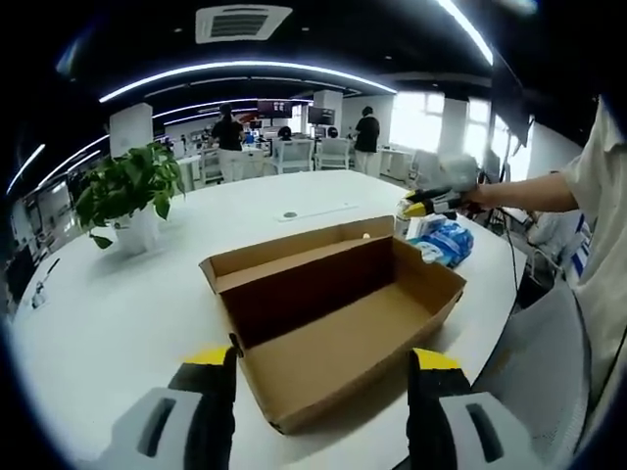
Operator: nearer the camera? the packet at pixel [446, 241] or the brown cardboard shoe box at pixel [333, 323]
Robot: the brown cardboard shoe box
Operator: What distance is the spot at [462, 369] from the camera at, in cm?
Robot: 21.4 cm
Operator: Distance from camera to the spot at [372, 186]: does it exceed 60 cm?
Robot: yes
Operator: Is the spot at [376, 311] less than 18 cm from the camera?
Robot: no
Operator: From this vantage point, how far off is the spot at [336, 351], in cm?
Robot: 25.1 cm
